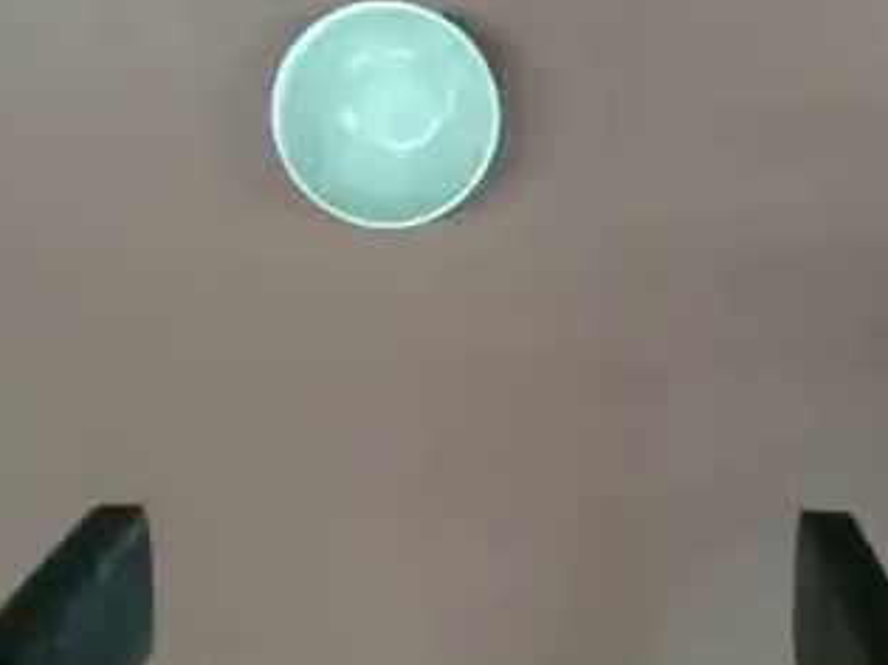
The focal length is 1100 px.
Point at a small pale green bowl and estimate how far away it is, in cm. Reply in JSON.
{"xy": [384, 116], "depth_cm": 62.5}
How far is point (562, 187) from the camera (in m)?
0.639
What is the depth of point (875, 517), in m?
0.660
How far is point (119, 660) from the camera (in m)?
0.131
